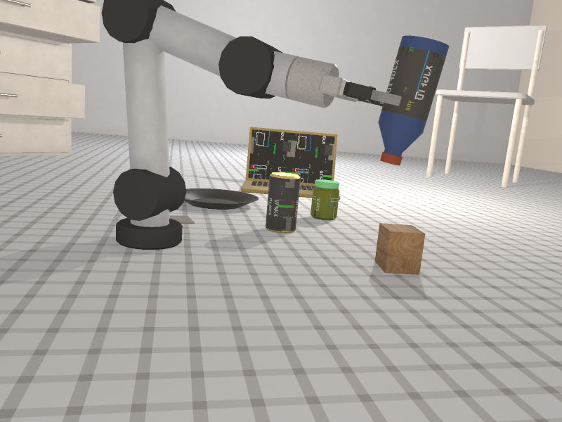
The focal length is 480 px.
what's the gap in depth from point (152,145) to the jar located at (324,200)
37.4 centimetres.
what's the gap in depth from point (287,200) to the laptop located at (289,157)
73.7 centimetres.
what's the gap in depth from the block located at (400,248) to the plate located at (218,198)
55.1 centimetres.
